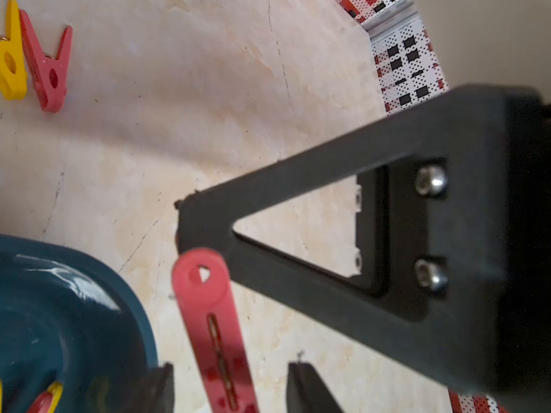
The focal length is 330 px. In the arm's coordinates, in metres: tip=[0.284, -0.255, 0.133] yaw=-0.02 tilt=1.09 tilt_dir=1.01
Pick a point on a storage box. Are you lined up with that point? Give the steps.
Storage box: at (82, 259)
Spot straight below the gripper: (80, 365)
Error right in the picture ≈ -0.027 m
Error up in the picture ≈ 0.037 m
Picture right, in the arm's axes = (cos(yaw), sin(yaw)) = (cos(-0.02), sin(-0.02)) = (1.000, -0.020)
Picture up, in the arm's axes = (-sin(yaw), cos(yaw)) = (0.020, 1.000)
Move = error right × picture right + error up × picture up = -0.027 × (1.000, -0.020) + 0.037 × (0.020, 1.000) = (-0.026, 0.038) m
Goal = tip + move = (0.284, -0.255) + (-0.026, 0.038) = (0.258, -0.217) m
Distance to move = √((-0.026)² + 0.038²) = 0.046 m
Lined up (within 0.02 m)? 0.046 ≥ 0.02, so no
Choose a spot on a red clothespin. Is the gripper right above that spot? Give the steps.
Red clothespin: at (214, 342)
Spot straight below the gripper: (80, 365)
Error right in the picture ≈ -0.019 m, after correcting for the viewing angle (in raw pixels, the point is right of the landing spot)
Error up in the picture ≈ 0.010 m
Picture right, in the arm's axes = (cos(yaw), sin(yaw)) = (cos(-0.02), sin(-0.02)) = (1.000, -0.020)
Picture up, in the arm's axes = (-sin(yaw), cos(yaw)) = (0.020, 1.000)
Move = error right × picture right + error up × picture up = -0.019 × (1.000, -0.020) + 0.010 × (0.020, 1.000) = (-0.019, 0.010) m
Goal = tip + move = (0.284, -0.255) + (-0.019, 0.010) = (0.265, -0.245) m
Distance to move = √((-0.019)² + 0.010²) = 0.021 m
Lined up (within 0.02 m)? 0.021 ≥ 0.02, so no
